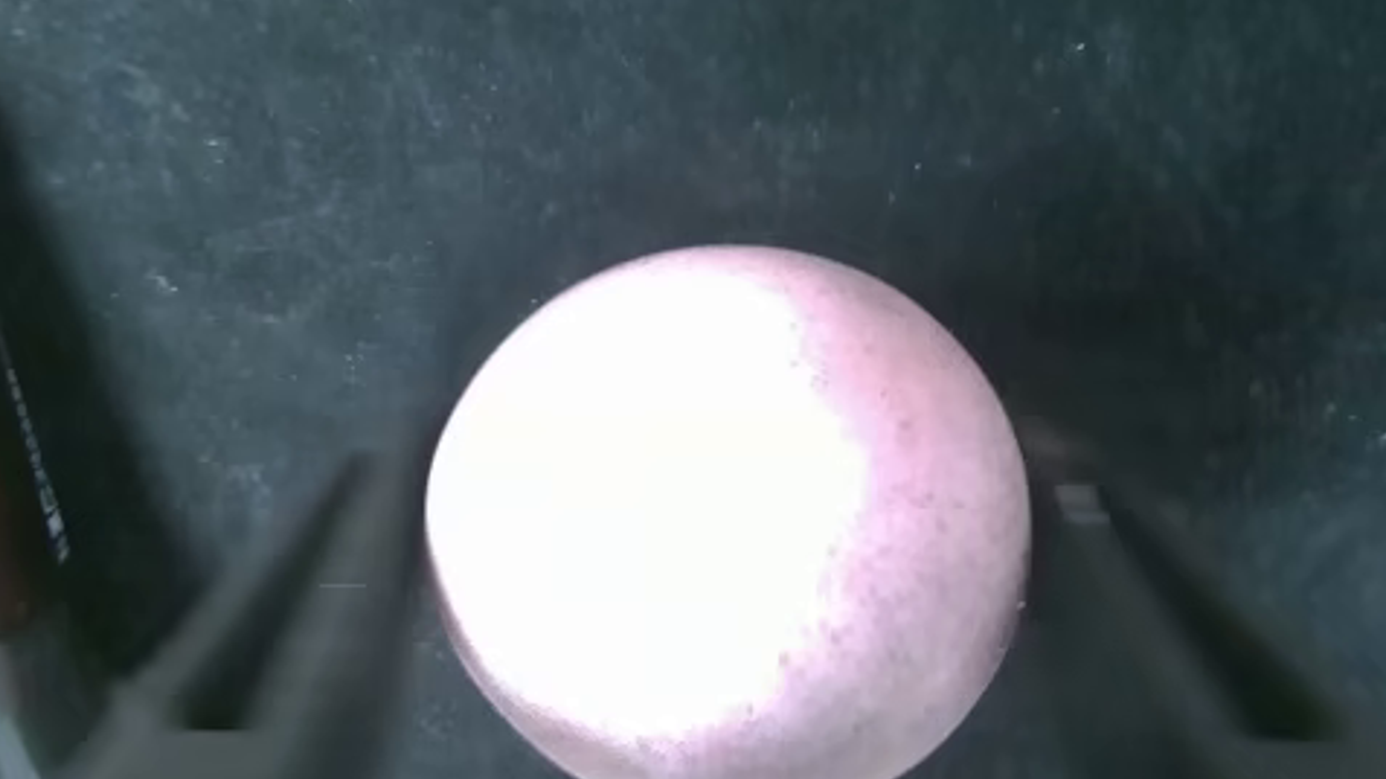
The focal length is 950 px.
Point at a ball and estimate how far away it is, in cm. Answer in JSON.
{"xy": [724, 489], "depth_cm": 8.3}
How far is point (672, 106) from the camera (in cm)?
10.5
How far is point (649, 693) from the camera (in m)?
0.08
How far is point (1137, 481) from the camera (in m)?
0.13
